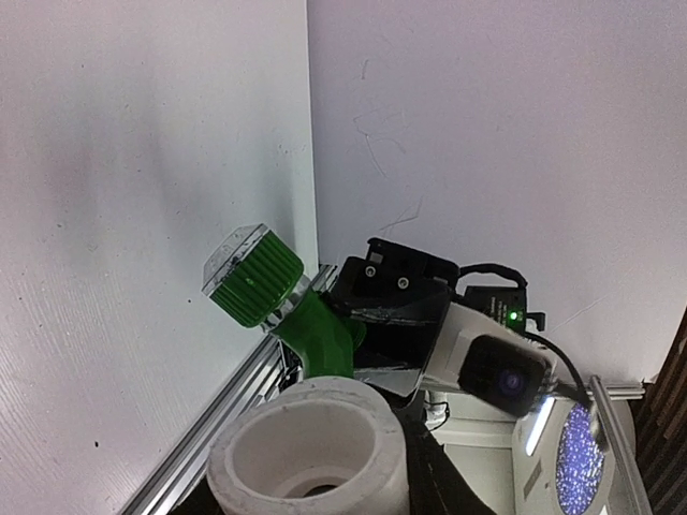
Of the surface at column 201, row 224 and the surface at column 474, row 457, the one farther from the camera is the surface at column 474, row 457.
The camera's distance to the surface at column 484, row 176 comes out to 69.7 cm.
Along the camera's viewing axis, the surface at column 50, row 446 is 20.5 cm out.
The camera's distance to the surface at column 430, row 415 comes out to 206.7 cm.
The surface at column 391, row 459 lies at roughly 6.4 cm from the camera.
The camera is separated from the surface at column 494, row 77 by 62.0 cm.
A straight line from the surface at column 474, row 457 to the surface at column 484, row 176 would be 586.7 cm long.
